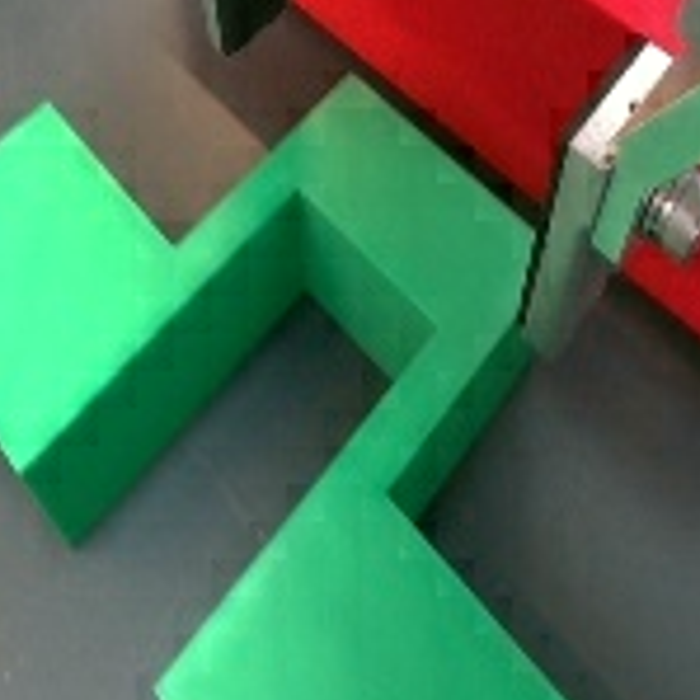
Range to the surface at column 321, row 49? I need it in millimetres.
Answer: I'd say 223 millimetres.
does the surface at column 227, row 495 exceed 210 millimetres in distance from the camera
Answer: no
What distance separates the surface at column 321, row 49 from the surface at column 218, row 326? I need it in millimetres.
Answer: approx 91 millimetres
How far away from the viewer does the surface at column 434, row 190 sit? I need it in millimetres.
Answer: Somewhere near 161 millimetres.
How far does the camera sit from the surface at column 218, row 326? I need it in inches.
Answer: The depth is 6.4 inches.
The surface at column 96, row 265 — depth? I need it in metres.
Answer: 0.154 metres, roughly.
